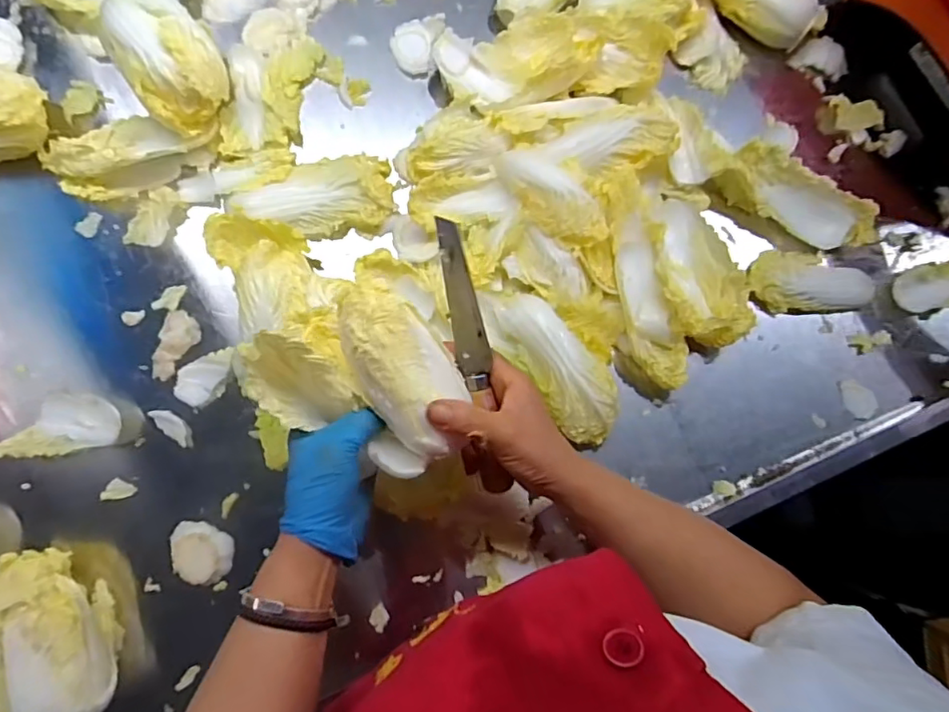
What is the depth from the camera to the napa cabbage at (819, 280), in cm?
52.8
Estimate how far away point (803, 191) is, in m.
0.511
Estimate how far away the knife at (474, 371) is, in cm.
41.3
